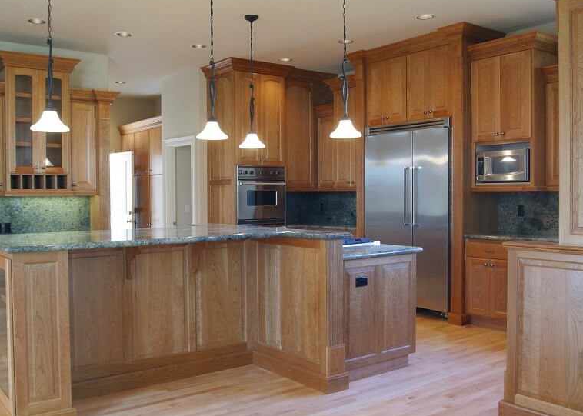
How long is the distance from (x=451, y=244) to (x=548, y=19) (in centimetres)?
222

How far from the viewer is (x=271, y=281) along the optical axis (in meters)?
4.06

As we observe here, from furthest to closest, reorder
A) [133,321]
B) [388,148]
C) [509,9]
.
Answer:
[388,148] > [509,9] > [133,321]

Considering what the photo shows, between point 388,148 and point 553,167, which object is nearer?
point 553,167

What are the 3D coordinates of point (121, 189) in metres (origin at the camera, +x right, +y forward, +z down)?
(-2.69, 9.06, -0.29)

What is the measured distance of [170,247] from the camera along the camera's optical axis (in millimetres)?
3840

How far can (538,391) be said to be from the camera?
3005 millimetres

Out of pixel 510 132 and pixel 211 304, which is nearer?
pixel 211 304

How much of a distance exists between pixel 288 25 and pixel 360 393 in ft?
10.9

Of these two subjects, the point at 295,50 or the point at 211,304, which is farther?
the point at 295,50

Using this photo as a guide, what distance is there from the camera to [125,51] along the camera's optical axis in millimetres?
6199

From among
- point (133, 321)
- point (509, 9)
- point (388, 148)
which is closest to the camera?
point (133, 321)

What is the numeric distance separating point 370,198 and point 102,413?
144 inches

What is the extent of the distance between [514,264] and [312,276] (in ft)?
4.02

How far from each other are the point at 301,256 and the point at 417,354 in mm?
1399

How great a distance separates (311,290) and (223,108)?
350 centimetres

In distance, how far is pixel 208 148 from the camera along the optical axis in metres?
6.90

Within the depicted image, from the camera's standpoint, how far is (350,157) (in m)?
6.73

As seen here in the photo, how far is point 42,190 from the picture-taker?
18.2ft

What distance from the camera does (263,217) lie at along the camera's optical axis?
264 inches

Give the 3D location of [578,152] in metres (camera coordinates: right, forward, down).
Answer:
(1.50, 3.01, -0.29)

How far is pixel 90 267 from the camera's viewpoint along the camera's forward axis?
11.6ft

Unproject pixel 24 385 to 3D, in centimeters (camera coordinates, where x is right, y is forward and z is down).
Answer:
(-138, 300, 92)
